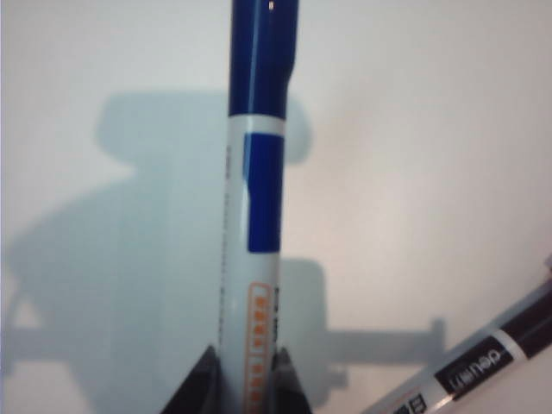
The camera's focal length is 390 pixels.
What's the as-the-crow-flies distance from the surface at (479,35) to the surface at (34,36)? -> 0.175 meters
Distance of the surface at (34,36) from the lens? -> 0.156 meters
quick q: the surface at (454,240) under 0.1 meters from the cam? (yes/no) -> no
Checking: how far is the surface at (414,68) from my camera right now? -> 0.154 meters
